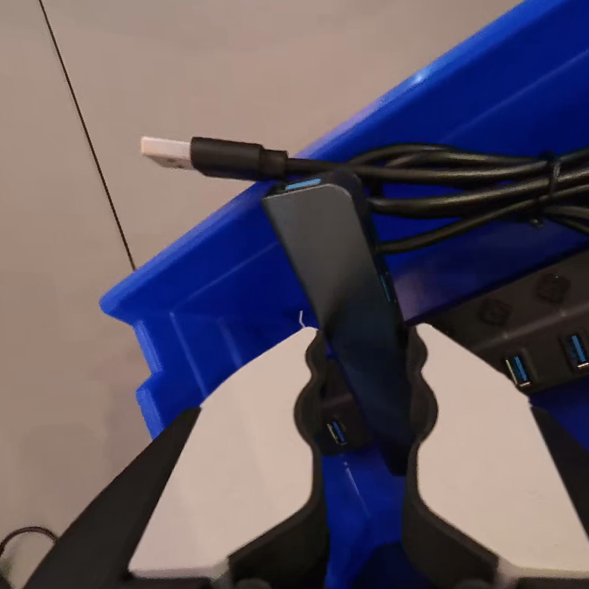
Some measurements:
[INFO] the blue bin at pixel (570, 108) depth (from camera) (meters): 0.140
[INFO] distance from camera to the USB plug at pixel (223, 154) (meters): 0.126
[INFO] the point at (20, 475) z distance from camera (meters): 0.349
